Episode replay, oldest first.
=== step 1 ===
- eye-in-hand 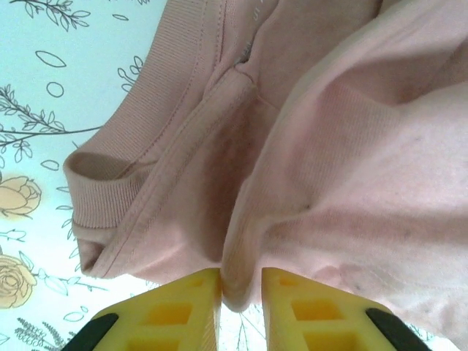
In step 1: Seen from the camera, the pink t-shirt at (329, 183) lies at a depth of 104 mm.
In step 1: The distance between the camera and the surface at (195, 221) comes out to 112 mm.
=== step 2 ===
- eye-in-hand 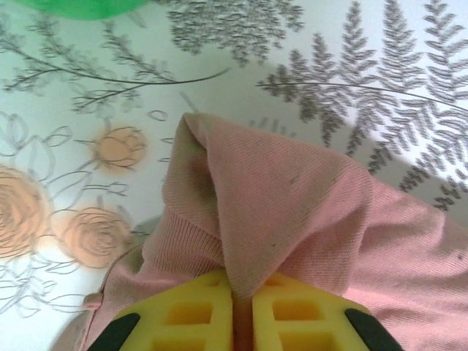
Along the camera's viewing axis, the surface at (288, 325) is 59 mm out.
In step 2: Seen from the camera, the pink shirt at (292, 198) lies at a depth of 90 mm.
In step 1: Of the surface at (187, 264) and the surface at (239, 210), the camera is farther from the surface at (187, 264).
